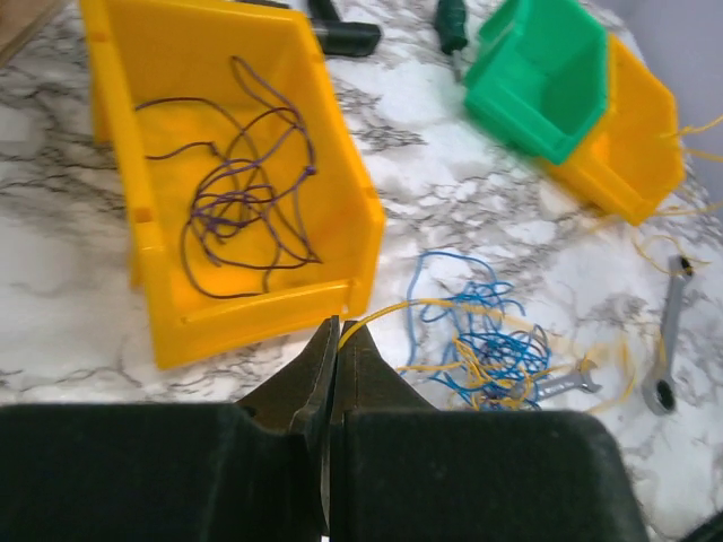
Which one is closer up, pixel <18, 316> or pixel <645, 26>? Pixel <18, 316>
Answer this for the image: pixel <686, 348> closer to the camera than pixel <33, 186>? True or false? False
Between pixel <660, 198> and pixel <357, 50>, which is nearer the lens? Pixel <357, 50>
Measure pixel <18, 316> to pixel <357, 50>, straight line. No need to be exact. 31 centimeters
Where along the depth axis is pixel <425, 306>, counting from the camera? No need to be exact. 33 centimeters
